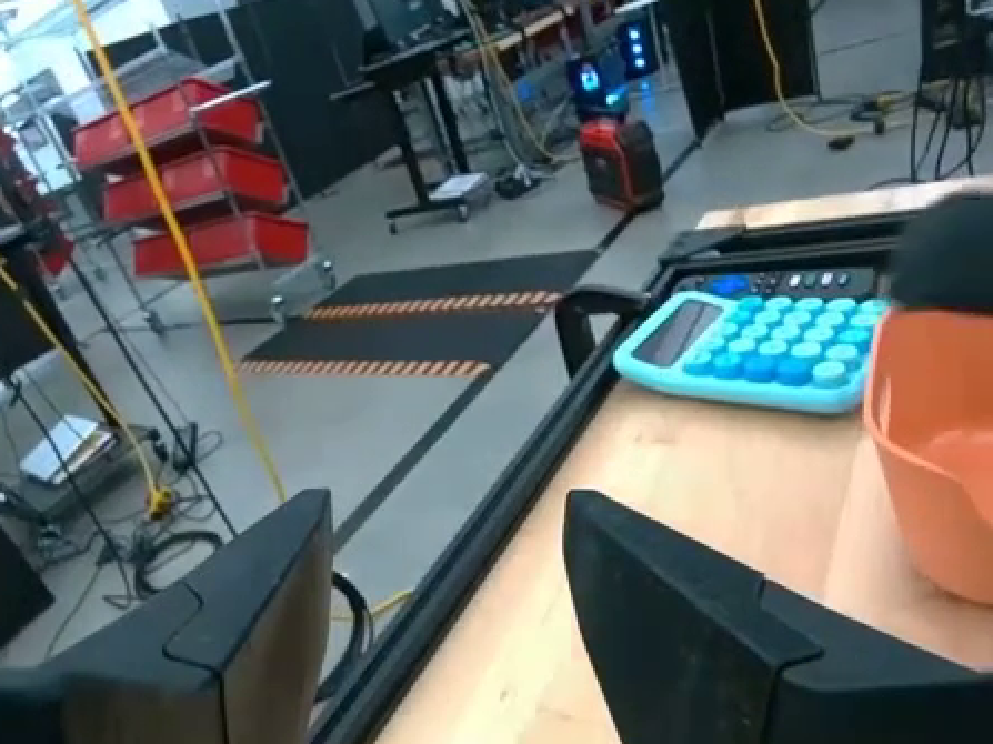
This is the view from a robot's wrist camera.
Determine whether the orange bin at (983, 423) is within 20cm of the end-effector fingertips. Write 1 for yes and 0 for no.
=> 0
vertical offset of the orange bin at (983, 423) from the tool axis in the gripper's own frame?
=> down by 7.8cm
